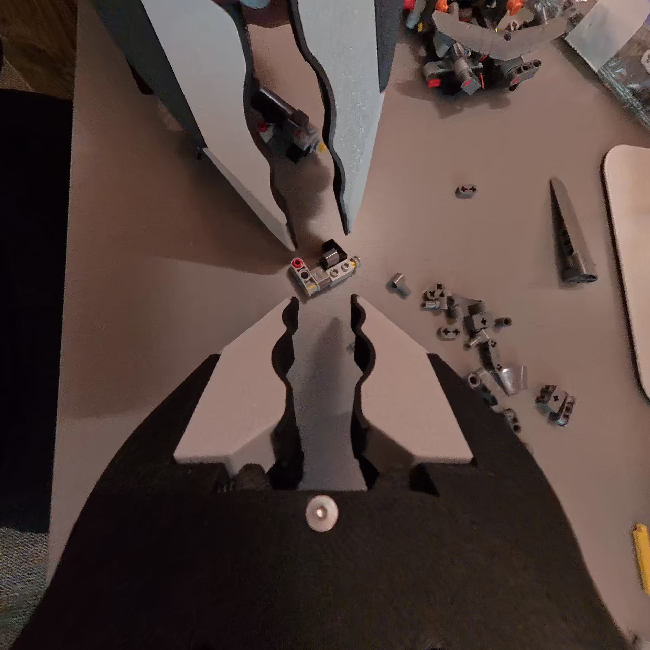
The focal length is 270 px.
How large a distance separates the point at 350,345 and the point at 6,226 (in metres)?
0.316

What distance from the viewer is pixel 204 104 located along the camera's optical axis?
9.9 cm

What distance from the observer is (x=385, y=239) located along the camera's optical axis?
18.4 cm

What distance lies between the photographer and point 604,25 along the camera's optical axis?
22.4cm

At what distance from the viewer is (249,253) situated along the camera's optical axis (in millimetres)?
164

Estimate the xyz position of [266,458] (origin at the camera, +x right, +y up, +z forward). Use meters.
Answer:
(-0.015, -0.034, 0.070)

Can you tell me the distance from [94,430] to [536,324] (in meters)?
0.283

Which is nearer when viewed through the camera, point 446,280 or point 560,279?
point 446,280

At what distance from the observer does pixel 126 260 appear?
0.488ft

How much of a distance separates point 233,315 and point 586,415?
25.9 centimetres

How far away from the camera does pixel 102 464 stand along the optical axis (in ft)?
0.442

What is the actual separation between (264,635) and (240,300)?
14.1 cm

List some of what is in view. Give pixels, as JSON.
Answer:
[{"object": "part-built model", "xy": [474, 52]}]

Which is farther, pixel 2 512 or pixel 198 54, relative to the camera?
pixel 2 512

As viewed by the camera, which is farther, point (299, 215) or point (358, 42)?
point (299, 215)

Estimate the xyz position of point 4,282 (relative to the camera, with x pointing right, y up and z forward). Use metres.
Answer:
(-0.275, 0.036, 0.234)

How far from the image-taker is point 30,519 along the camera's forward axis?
0.899 ft

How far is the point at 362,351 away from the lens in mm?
106
